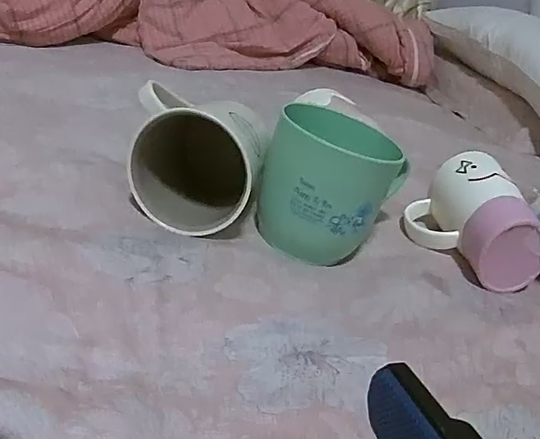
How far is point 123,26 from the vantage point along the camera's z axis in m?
0.906

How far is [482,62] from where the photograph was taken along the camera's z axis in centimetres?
101.3

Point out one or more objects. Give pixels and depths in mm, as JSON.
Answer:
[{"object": "white pillow", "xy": [537, 67], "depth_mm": 822}, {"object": "green mug", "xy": [320, 191], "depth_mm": 301}, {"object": "white mug", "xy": [192, 179], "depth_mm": 368}]

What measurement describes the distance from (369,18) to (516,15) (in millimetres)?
356

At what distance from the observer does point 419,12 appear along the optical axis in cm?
123.1

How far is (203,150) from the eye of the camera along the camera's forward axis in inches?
14.54

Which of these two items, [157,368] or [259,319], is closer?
[157,368]

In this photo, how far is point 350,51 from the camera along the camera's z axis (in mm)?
1088

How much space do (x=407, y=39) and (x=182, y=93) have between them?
68.2 centimetres

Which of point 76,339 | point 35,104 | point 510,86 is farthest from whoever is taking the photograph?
point 510,86

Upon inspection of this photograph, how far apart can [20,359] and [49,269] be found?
0.069 metres

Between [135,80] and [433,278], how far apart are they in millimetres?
499

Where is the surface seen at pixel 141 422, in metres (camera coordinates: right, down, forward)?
(-0.044, 0.075, 0.165)

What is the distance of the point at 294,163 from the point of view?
0.303m

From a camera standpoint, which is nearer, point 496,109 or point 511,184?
point 511,184

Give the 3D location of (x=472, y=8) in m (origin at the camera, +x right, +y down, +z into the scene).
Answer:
(0.530, -0.511, 1.080)

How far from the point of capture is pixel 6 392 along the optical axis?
0.154 m

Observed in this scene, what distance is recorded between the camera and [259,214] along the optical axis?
340 millimetres
